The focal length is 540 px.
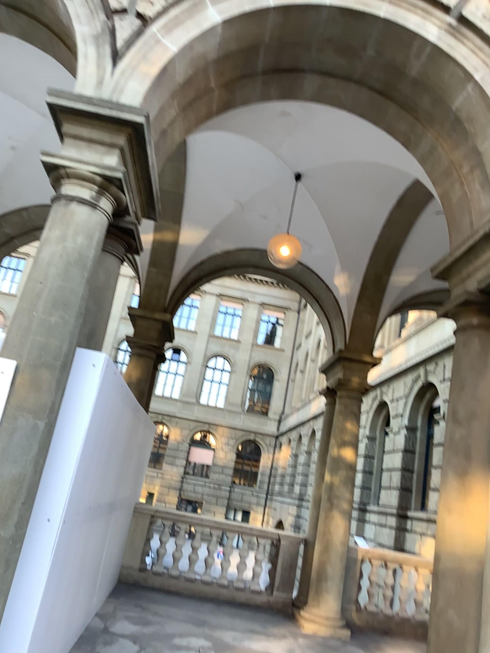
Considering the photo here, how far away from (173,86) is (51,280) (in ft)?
5.58

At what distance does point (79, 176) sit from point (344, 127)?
105 inches

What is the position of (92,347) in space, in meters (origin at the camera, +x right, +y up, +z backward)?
(-1.05, -0.19, -3.75)

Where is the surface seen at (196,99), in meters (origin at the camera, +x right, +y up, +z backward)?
(-0.38, 1.75, -4.30)

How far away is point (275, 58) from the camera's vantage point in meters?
4.27

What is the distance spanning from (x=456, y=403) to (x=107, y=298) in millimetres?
2625

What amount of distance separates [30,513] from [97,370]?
0.90 m

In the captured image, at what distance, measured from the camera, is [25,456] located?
2.89 meters

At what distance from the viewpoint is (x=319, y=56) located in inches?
168

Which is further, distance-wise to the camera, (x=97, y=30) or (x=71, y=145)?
(x=97, y=30)

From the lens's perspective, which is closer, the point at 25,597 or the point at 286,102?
the point at 25,597

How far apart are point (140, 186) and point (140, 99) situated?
0.57 meters

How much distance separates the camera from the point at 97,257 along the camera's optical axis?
371 centimetres

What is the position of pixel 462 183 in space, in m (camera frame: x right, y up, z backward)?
(1.74, 1.09, -4.34)

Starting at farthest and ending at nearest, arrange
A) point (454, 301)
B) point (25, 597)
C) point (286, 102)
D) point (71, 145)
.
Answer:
1. point (286, 102)
2. point (454, 301)
3. point (71, 145)
4. point (25, 597)

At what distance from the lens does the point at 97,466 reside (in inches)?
156

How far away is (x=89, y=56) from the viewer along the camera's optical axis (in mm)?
3596

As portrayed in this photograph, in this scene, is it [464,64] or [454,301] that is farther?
[454,301]

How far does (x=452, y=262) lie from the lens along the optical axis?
14.4 ft

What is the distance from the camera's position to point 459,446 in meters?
3.76

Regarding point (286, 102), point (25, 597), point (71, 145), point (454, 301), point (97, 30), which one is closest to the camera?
point (25, 597)

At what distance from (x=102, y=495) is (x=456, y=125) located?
4.09 m

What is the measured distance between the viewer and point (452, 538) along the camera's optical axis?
142 inches
